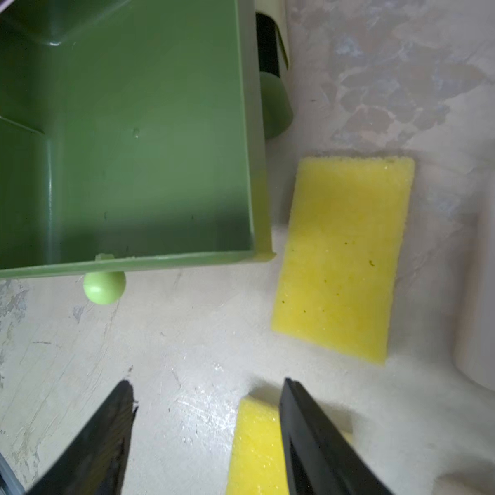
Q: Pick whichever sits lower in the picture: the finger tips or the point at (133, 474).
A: In the picture, the point at (133, 474) appears lower than the finger tips.
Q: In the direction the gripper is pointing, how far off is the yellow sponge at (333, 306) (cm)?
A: Approximately 7.7 cm.
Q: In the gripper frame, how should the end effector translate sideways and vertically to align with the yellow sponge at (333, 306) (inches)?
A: The in-plane displacement from the gripper axis to the yellow sponge at (333, 306) amounts to 3.0 in to the right and 0.8 in down.
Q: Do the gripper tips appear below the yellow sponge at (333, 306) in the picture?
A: Yes.
